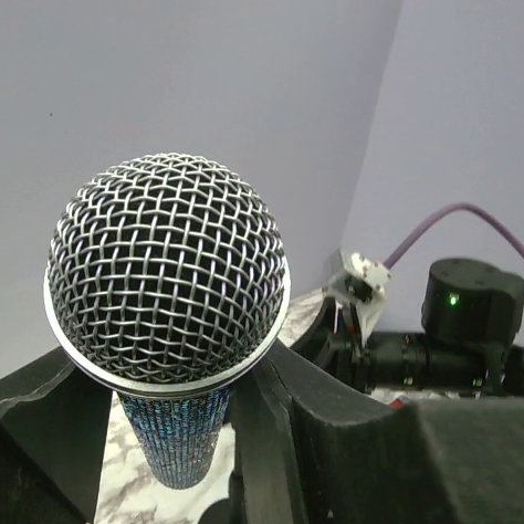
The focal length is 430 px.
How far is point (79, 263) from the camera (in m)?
0.084
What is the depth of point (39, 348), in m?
0.764
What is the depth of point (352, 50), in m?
0.767
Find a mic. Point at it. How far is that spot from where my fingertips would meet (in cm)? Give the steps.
Where the fingertips would meet: pixel (180, 323), depth ~ 14.9 cm
Mic: pixel (167, 285), depth ~ 7.9 cm
Ahead = object depth - fingertip depth = 7.9 - 14.9 = -7.0 cm
Right of the fingertips ~ 0.1 cm
Down from the fingertips ~ -1.6 cm
Straight-line distance = sqrt(ahead**2 + right**2 + down**2) = sqrt((-7.0)**2 + 0.1**2 + (-1.6)**2) = 7.2 cm
